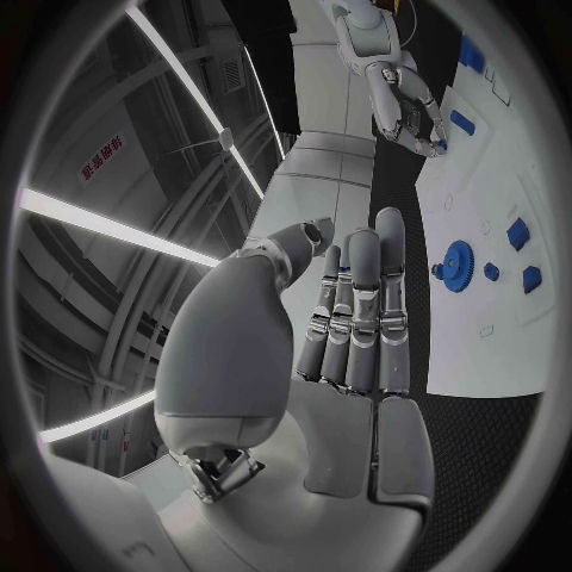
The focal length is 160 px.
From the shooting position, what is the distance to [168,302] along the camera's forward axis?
1.584 meters

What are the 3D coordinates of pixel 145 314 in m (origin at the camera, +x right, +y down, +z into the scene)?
(-1.791, 0.273, 1.539)

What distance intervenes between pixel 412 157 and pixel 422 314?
34.4 cm

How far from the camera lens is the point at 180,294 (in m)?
2.115

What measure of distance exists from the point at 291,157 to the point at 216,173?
1.111 meters

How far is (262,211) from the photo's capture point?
5.232 ft

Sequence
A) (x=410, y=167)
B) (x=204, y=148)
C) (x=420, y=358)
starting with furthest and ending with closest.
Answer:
(x=204, y=148) > (x=410, y=167) > (x=420, y=358)

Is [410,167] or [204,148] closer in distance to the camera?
[410,167]

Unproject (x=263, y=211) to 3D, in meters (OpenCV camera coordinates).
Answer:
(-0.265, -0.622, 1.593)

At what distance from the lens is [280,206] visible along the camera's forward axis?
1.561 meters

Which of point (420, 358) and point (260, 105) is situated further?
point (260, 105)

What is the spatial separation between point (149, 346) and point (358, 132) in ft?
10.974

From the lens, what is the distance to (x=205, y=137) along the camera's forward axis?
1.978m

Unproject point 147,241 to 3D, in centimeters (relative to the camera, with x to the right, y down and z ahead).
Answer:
(-126.9, -32.4, 109.1)

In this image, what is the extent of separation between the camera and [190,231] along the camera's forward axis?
6.729ft

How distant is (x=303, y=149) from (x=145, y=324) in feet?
9.157

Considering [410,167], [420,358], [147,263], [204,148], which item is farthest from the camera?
[204,148]

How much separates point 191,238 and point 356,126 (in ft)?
8.465

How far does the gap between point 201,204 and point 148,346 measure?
5.226 ft

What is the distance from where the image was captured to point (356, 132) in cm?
163.4

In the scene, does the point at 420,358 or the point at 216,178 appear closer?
the point at 420,358

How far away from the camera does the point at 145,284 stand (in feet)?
4.666

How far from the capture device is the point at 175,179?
1.825 m
